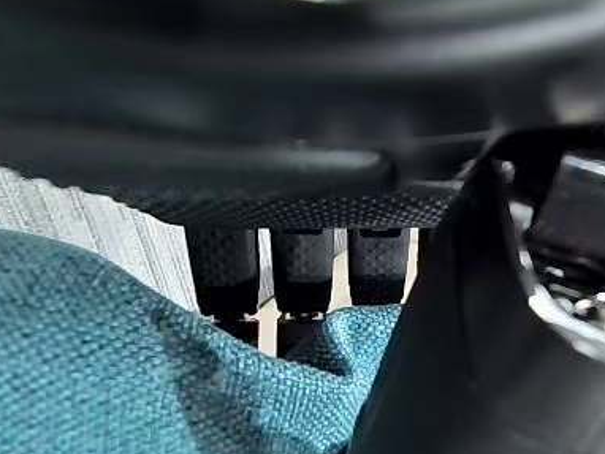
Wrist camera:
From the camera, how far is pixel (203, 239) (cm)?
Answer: Approximately 11.9 centimetres.
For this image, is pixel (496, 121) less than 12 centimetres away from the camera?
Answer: Yes.
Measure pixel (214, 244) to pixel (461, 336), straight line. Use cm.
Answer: Approximately 7.3 centimetres.
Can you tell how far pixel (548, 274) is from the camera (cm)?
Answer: Approximately 6.7 centimetres.
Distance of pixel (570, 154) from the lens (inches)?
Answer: Approximately 2.5 inches.
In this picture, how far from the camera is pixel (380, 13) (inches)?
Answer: Approximately 2.0 inches.
